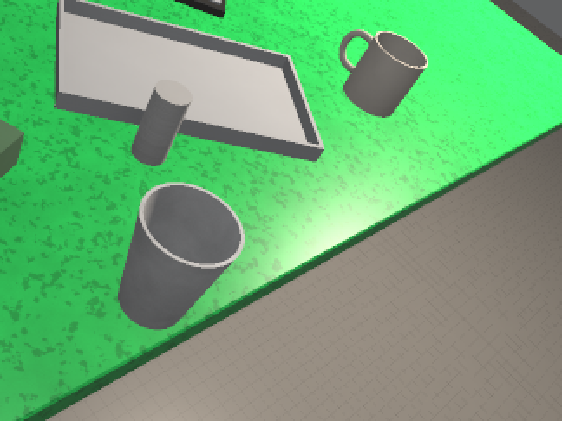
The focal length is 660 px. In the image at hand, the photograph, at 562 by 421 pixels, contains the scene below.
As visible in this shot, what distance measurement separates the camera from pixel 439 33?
124.7cm

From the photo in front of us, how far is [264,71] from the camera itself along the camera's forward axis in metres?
0.875

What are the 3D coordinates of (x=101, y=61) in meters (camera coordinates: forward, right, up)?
(0.731, -0.203, 0.169)

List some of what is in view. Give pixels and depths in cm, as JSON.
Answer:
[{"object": "cup", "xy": [188, 236], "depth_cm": 53.1}, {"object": "mug", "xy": [382, 71], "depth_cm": 88.8}, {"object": "cylinder", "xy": [160, 122], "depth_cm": 61.7}]

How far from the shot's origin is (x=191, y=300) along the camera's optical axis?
496mm

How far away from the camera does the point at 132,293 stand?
19.52 inches

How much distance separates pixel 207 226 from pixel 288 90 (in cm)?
39.1

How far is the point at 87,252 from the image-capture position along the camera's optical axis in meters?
0.543

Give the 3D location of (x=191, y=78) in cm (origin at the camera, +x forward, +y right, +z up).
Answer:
(78.8, -10.8, 15.8)

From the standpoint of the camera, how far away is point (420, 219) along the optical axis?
241.7 cm

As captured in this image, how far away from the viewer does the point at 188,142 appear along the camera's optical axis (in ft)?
2.317

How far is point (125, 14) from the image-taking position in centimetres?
78.8
